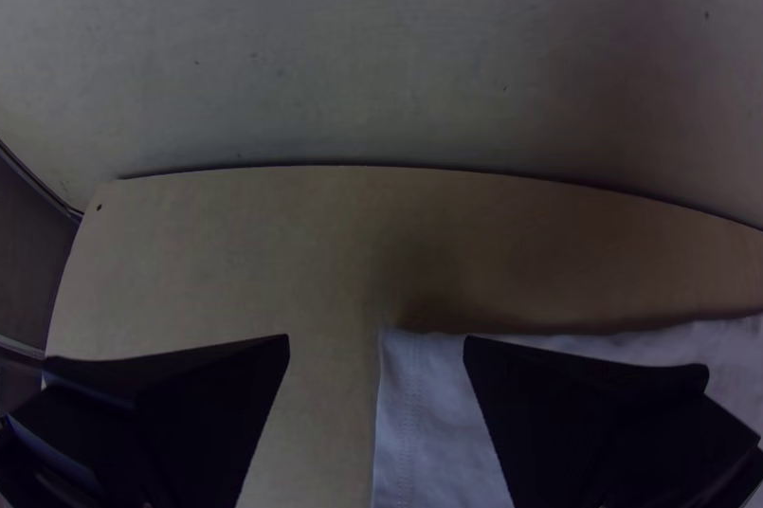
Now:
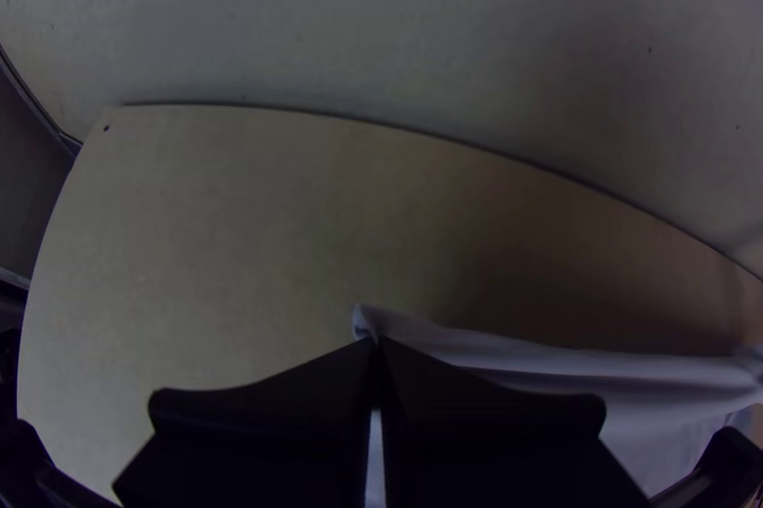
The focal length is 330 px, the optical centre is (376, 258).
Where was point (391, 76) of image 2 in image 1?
[407, 100]
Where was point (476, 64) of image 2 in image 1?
[509, 67]
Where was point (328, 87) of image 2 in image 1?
[333, 127]
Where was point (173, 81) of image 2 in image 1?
[162, 145]
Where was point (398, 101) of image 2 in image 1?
[422, 132]
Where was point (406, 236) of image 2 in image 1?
[454, 310]
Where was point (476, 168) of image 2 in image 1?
[531, 202]
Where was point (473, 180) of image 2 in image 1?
[530, 219]
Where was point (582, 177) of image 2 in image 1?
[649, 188]
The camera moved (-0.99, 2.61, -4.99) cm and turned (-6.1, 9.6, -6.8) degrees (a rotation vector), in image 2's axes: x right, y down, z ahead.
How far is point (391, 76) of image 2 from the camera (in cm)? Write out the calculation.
Same point in image 1: (407, 100)
Lens distortion: too large to triangulate
Estimated depth ≈ 21.4 cm
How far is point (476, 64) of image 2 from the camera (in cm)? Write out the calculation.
Same point in image 1: (509, 67)
Lens distortion: too large to triangulate
Estimated depth ≈ 19.1 cm
